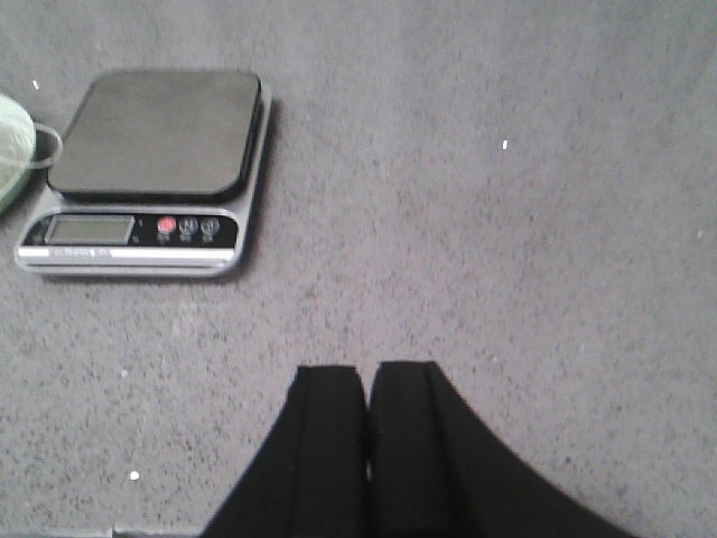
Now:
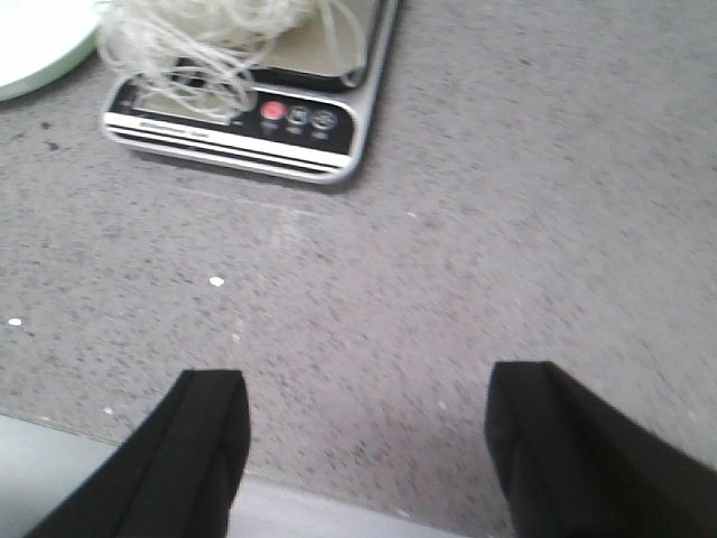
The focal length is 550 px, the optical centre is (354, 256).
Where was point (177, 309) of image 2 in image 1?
[88, 403]
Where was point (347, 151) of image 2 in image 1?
[233, 247]
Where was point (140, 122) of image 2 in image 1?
[50, 252]
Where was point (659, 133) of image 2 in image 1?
[483, 199]
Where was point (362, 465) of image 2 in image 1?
hidden
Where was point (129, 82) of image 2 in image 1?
[38, 223]
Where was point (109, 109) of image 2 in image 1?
[22, 245]
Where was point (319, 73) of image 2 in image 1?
[200, 190]
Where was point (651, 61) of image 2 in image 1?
[470, 148]
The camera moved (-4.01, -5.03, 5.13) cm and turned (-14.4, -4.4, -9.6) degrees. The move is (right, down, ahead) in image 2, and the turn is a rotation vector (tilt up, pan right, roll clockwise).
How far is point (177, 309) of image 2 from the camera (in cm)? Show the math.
Same point in image 1: (88, 403)
Lens distortion: small
With the camera's turn undone = (88, 403) rotated by (14.4, 4.4, 9.6) degrees = (136, 220)
Parallax in y = 220 - 309 = -89 px
Pixels from centre = 220 - 256 = -36 px
Depth = (focal length · move down - pixels from centre · move ahead) / parallax = (550 · (-5.03) - (-36) · 5.13) / (-89) = (-2766.5 - (-184.68)) / (-89) = -2581.82 / (-89) = 29.0 cm
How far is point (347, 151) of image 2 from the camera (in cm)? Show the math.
Same point in image 1: (233, 247)
Lens distortion: small
With the camera's turn undone = (233, 247) rotated by (14.4, 4.4, 9.6) degrees = (288, 89)
Parallax in y = 89 - 151 = -62 px
Pixels from centre = 89 - 256 = -167 px
Depth = (focal length · move down - pixels from centre · move ahead) / parallax = (550 · (-5.03) - (-167) · 5.13) / (-62) = (-2766.5 - (-856.71)) / (-62) = -1909.79 / (-62) = 30.8 cm
